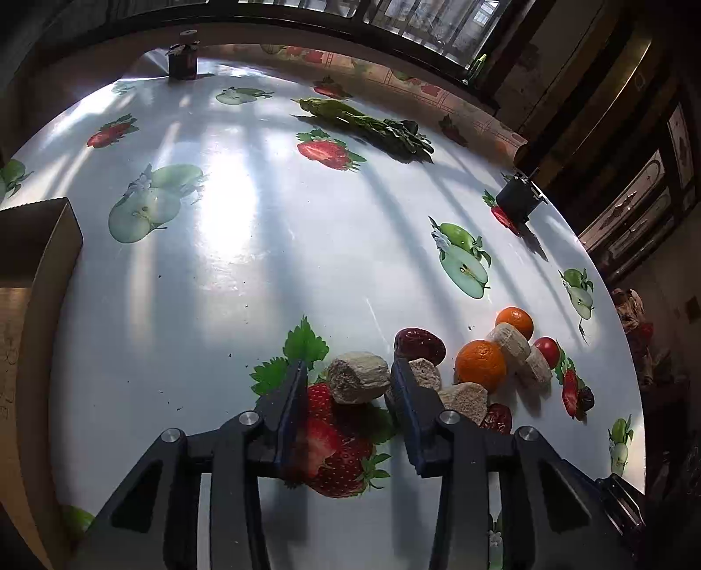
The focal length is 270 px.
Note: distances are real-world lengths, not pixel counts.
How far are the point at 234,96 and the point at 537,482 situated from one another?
1.519ft

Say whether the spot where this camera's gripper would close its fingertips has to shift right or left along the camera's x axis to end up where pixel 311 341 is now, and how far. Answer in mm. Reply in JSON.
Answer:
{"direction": "left", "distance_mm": 20}

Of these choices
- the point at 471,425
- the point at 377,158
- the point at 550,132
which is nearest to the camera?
the point at 471,425

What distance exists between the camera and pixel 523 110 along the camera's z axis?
36.39 inches

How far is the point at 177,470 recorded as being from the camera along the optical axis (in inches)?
2.00

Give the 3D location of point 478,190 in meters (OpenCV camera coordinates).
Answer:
(0.194, -0.158, 0.350)

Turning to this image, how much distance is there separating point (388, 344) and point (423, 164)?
26.9 centimetres

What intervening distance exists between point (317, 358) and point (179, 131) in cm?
26.9

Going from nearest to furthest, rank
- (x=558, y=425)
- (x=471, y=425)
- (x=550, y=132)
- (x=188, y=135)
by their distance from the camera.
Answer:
(x=471, y=425) → (x=558, y=425) → (x=188, y=135) → (x=550, y=132)

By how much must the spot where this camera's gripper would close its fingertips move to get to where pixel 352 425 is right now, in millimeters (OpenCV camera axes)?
(2, 32, -4)

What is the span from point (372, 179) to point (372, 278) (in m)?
0.126

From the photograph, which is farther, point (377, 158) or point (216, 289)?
point (377, 158)

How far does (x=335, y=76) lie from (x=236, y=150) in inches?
14.06

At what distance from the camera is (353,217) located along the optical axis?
208 mm

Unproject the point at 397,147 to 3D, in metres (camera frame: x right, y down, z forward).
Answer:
(0.062, -0.191, 0.307)

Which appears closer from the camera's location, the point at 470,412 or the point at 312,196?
the point at 470,412

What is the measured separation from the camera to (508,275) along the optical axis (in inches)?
10.01

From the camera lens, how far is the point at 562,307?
0.903 feet

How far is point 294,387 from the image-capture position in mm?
96

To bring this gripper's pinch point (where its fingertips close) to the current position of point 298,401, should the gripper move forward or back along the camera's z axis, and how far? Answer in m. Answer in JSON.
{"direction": "back", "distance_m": 0.036}

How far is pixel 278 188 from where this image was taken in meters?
0.197

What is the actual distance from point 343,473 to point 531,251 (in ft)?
1.192

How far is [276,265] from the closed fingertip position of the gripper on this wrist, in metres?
0.075

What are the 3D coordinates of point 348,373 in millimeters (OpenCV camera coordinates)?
(0, 35, 116)

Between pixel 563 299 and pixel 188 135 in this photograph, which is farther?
pixel 563 299

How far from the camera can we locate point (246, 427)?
0.071 meters

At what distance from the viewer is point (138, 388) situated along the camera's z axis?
0.315 ft
